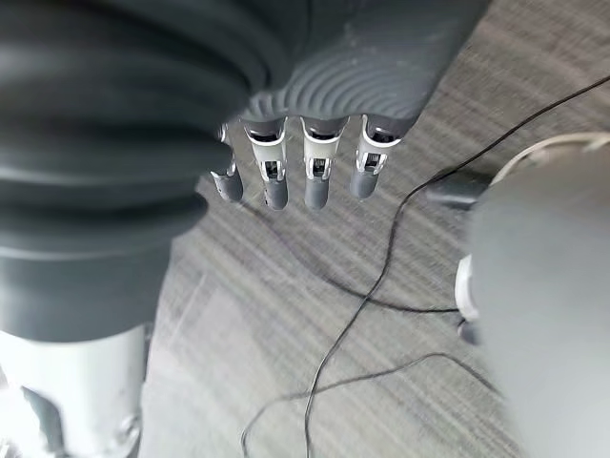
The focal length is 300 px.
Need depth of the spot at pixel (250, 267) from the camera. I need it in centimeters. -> around 87.1 cm
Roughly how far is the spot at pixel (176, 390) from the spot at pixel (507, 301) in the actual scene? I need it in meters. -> around 1.243 m
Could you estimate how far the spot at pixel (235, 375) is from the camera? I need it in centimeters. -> around 97.5 cm
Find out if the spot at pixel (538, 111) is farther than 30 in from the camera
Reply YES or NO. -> NO
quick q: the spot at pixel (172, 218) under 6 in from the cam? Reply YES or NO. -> YES
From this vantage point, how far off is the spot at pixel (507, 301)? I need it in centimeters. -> around 12.8 cm
